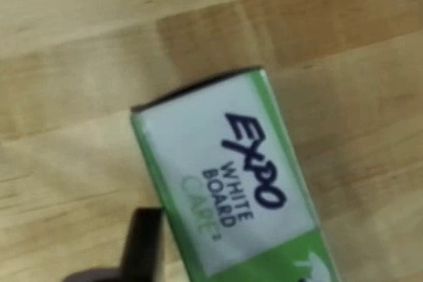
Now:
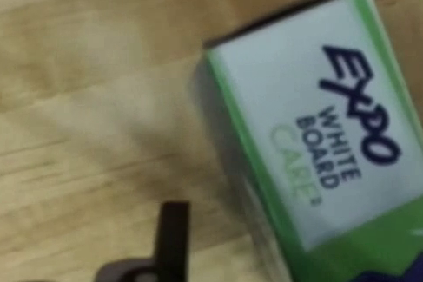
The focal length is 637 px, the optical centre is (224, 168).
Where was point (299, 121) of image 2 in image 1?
[204, 173]
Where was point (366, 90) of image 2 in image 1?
[260, 149]
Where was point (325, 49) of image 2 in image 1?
[227, 115]
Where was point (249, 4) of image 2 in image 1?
[188, 64]
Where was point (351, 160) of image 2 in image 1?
[246, 204]
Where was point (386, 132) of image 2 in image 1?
[274, 182]
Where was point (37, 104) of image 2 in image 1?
[5, 145]
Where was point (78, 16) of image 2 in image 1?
[42, 71]
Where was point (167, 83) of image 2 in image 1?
[116, 130]
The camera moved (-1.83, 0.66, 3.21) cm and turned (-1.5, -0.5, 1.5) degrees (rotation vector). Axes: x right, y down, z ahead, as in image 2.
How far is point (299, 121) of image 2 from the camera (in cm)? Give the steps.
Same point in image 1: (204, 173)
Lens distortion: small
Corrected for the turn = (204, 173) rotated by (1.5, 0.5, -1.5) degrees = (209, 157)
Parallax in x = 209 - 299 = -90 px
Pixels from centre = 209 - 224 = -15 px
Depth = (focal length · move right - pixels from centre · move ahead) / parallax = (637 · (-1.83) - (-15) · 3.21) / (-90) = (-1165.71 - (-48.15)) / (-90) = -1117.56 / (-90) = 12.4 cm
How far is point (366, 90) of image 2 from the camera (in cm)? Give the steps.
Same point in image 1: (260, 149)
Lens distortion: small
Corrected for the turn = (260, 149) rotated by (1.5, 0.5, -1.5) degrees = (265, 131)
Parallax in x = 265 - 366 = -101 px
Pixels from centre = 265 - 224 = 41 px
Depth = (focal length · move right - pixels from centre · move ahead) / parallax = (637 · (-1.83) - 41 · 3.21) / (-101) = (-1165.71 - 131.61) / (-101) = -1297.32 / (-101) = 12.8 cm
